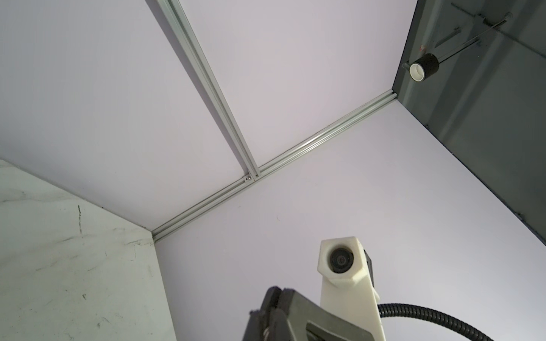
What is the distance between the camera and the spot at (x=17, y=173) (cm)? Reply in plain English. The depth of the spot at (x=17, y=173) is 45.7 cm.
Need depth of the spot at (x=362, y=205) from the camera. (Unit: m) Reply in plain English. The depth of the spot at (x=362, y=205) is 0.785 m.
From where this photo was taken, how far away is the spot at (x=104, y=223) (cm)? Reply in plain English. The camera sees the spot at (x=104, y=223) at a depth of 61.6 cm.
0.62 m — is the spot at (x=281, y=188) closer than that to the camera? No.
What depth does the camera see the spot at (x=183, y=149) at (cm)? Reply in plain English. The spot at (x=183, y=149) sits 66.0 cm from the camera.
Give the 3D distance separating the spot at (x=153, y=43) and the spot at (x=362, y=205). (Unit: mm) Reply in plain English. A straight line from the spot at (x=153, y=43) to the spot at (x=362, y=205) would be 664 mm long.
